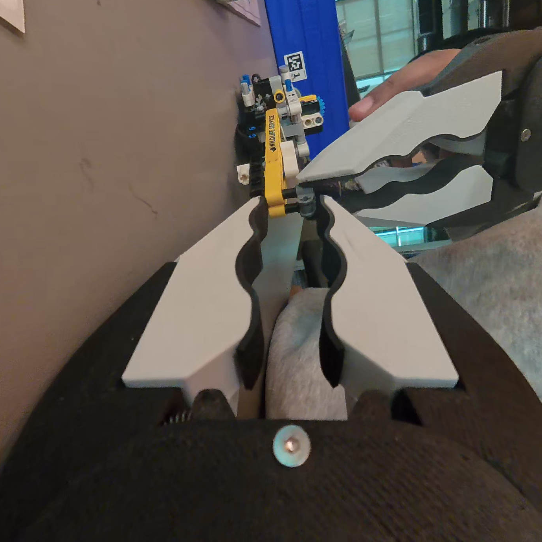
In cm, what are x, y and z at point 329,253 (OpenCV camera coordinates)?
(2.0, -0.6, 10.4)

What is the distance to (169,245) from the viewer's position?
12.2 centimetres

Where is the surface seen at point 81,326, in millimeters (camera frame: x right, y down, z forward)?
(-44, 12, 82)

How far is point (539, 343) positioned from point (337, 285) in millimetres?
161

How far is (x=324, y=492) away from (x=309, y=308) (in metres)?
0.235

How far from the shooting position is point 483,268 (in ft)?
0.742

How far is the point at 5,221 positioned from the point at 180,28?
137 millimetres

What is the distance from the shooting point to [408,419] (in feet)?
0.214

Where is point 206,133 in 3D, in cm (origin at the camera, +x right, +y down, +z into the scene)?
(-3.4, -7.5, 16.6)

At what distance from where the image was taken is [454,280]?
0.236 m

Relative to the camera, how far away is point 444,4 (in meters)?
4.036

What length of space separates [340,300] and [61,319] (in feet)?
0.211

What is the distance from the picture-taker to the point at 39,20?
2.89 inches

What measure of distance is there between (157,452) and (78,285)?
0.152ft

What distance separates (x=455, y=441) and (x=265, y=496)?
33 mm

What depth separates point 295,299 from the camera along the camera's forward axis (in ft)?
1.032

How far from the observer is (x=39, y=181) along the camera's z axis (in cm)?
7.2

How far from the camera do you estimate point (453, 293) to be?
22.8 centimetres
